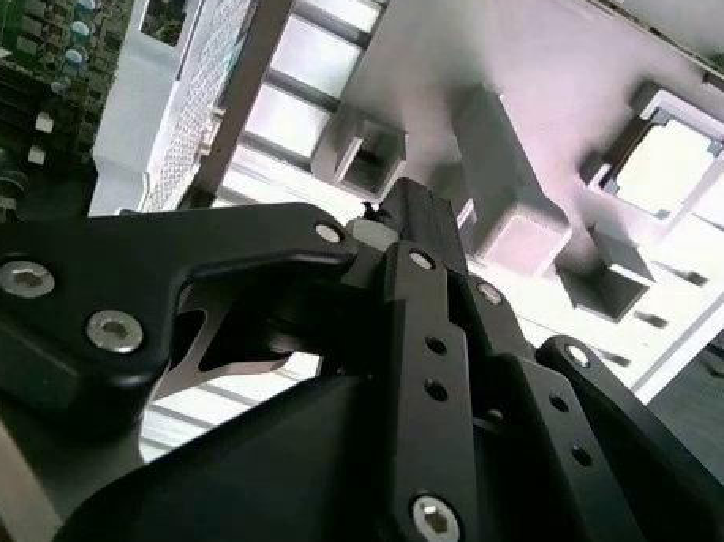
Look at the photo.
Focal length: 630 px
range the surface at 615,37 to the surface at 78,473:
33.2cm
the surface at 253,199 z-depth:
38.3cm
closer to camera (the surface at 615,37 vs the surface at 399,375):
The surface at 399,375
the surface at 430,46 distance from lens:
32.5cm
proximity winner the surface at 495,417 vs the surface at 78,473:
The surface at 78,473
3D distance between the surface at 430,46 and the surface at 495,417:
26.7cm
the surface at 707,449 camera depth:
167.9cm
